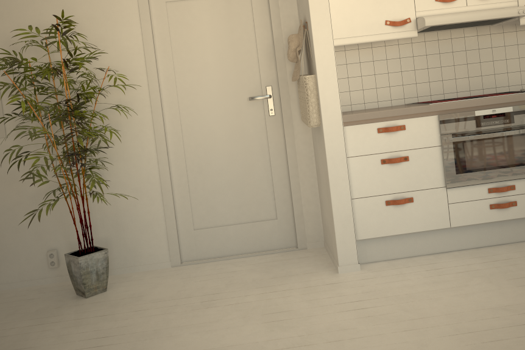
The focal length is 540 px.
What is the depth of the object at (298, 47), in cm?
347.3
